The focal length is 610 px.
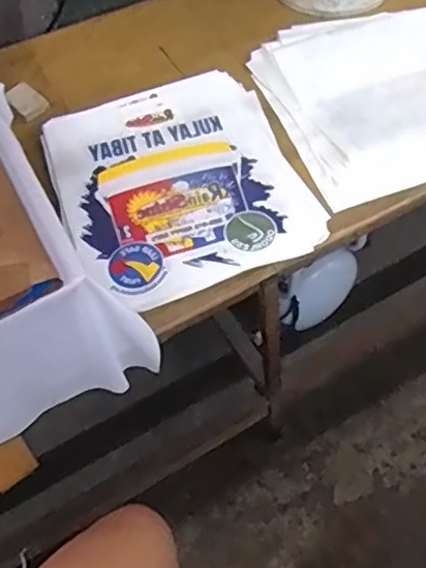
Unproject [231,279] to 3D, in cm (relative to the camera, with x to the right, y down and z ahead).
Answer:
(2.5, -0.7, 84.4)

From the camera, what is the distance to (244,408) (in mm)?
1240

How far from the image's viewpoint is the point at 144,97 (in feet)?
3.35

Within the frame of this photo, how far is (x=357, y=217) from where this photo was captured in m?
0.91

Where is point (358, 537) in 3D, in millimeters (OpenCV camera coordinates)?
(313, 537, 1390)

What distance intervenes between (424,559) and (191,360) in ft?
2.33

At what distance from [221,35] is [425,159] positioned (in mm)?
511

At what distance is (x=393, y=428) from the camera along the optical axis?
1.50 meters

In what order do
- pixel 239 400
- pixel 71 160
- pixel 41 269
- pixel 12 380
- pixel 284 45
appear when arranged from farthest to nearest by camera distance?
pixel 239 400
pixel 284 45
pixel 71 160
pixel 12 380
pixel 41 269

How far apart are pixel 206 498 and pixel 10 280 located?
3.183 ft

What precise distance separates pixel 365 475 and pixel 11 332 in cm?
100.6

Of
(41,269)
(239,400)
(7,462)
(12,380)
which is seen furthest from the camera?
(239,400)

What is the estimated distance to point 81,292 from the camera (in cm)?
69.1

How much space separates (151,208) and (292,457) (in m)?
0.82

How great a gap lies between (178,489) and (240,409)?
31.7 centimetres

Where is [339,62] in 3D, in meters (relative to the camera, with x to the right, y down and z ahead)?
(0.230, -0.401, 1.068)

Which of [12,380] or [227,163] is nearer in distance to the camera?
[12,380]

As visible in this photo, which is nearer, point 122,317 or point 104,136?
point 122,317

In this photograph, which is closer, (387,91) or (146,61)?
(387,91)

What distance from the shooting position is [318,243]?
2.825 feet

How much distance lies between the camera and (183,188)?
0.93 meters

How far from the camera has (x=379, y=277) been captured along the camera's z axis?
1.80m

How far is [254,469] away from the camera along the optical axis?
1481 mm
